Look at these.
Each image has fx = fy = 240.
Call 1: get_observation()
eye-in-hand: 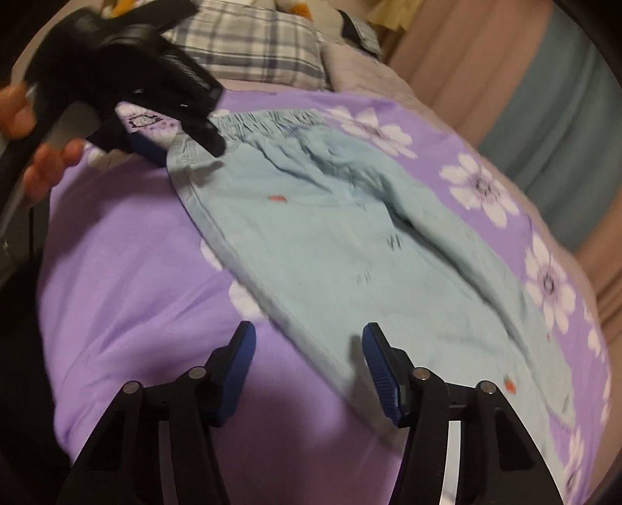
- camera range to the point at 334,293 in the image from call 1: 144 mm
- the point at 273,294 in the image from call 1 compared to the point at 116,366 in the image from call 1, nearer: the point at 116,366 in the image from call 1
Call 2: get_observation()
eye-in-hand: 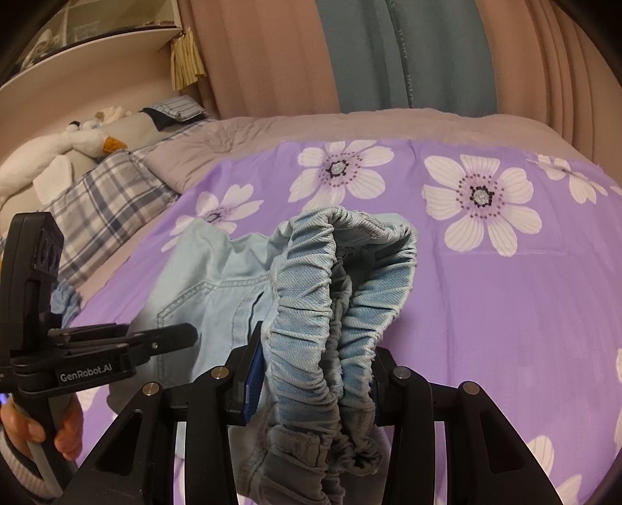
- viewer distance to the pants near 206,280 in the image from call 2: 193 mm
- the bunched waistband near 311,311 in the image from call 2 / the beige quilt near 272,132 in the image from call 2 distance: 1089 mm
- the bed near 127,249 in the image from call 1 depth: 110 mm
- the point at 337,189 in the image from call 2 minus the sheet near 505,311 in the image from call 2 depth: 261 mm
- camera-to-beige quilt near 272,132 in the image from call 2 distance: 956 mm
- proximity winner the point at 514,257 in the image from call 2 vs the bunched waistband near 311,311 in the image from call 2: the bunched waistband near 311,311 in the image from call 2
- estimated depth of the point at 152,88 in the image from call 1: 87 mm
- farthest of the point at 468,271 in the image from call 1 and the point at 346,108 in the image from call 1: the point at 346,108 in the image from call 1
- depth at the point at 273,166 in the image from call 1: 229 mm
